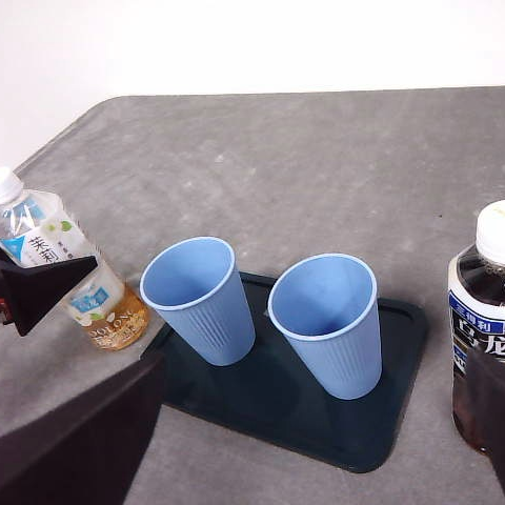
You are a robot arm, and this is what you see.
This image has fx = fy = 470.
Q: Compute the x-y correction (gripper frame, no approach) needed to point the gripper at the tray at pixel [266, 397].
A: 4.3 centimetres left and 19.9 centimetres down.
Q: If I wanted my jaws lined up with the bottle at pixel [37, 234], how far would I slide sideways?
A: 22.6 centimetres left.
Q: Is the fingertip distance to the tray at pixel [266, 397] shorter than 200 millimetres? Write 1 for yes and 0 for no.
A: 0
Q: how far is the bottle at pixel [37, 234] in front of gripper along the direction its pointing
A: Approx. 26.1 centimetres.
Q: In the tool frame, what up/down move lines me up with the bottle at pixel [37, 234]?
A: 5.5 centimetres down.
